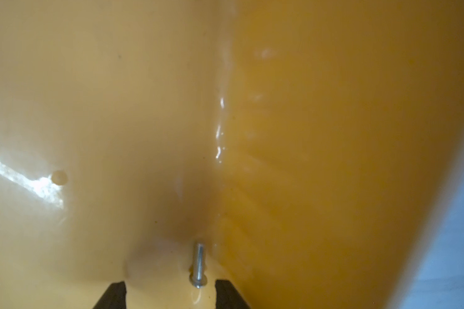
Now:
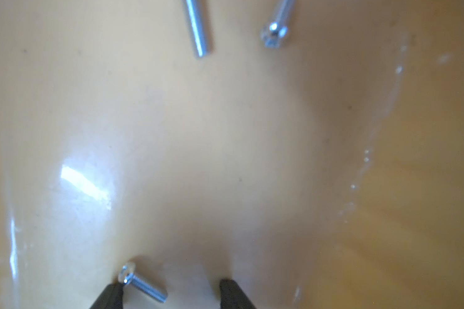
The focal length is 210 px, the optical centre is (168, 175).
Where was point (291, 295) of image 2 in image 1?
[212, 177]
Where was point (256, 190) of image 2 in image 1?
[151, 67]
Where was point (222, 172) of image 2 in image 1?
[108, 50]
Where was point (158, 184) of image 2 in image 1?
[39, 76]
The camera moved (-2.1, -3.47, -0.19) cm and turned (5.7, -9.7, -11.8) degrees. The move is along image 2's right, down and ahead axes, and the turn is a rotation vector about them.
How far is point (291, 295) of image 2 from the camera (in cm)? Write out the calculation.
Same point in image 1: (212, 177)
Lens distortion: small, but non-square pixels can throw off triangulation
Estimated depth ~ 9.6 cm
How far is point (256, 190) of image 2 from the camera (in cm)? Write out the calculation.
Same point in image 1: (151, 67)
Lens distortion: small, but non-square pixels can throw off triangulation
Estimated depth ~ 8.4 cm
